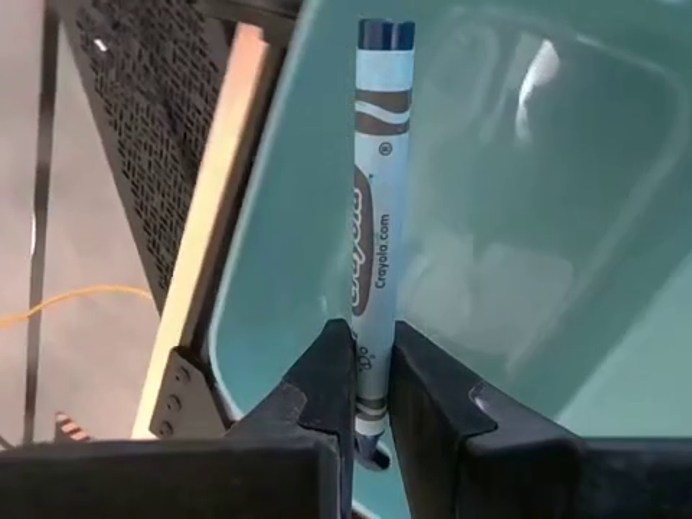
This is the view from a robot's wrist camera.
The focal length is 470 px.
(1) Farther one, the teal tray located at (539, 216) or the spot at pixel (348, 80)?
Solution: teal tray located at (539, 216)
(2) What is the distance between the camera and the spot at pixel (294, 254) in centimeters? Leave out the unit.
Solution: 15.7
(3) camera to the spot at pixel (291, 273) distance pls
Use centimeters. Leave out the unit.
Solution: 16.2
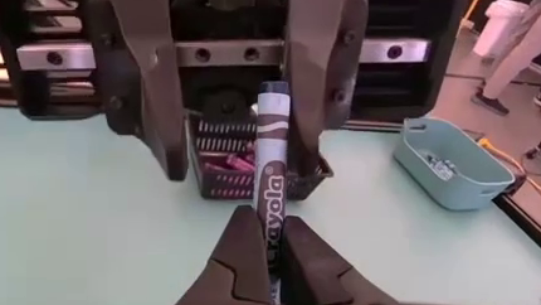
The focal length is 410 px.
(4) Farther one, the blue-grey paper-wrapped crayon located at (268, 170) or the spot at pixel (332, 138)?
Solution: spot at pixel (332, 138)
(5) What is the distance between the camera and the spot at pixel (191, 217) in centimeters? Leave out the unit.
Solution: 41.9
(6) camera to the spot at pixel (159, 275) distance pls
Use centimeters. Leave out the unit.
Solution: 34.8
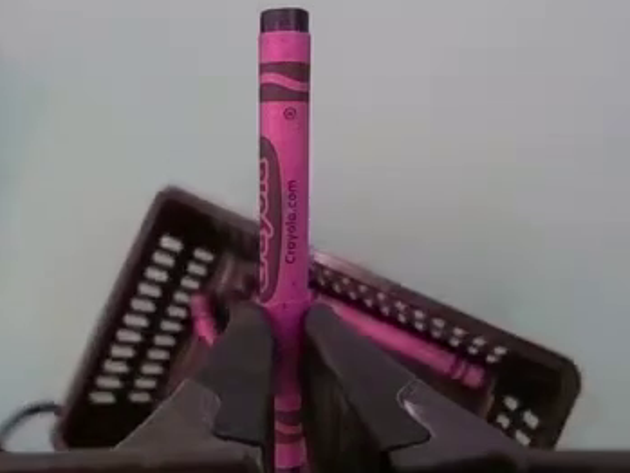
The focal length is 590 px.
(7) Farther one, the purple crayon located at (280, 156) or the black tray located at (185, 291)?
Solution: black tray
(8) What is the distance between the camera and the spot at pixel (13, 212) in centimeters? Leave out the unit.
Solution: 27.1
(9) camera to the spot at pixel (439, 177) distance pls
Use centimeters. Leave out the unit.
Solution: 23.3
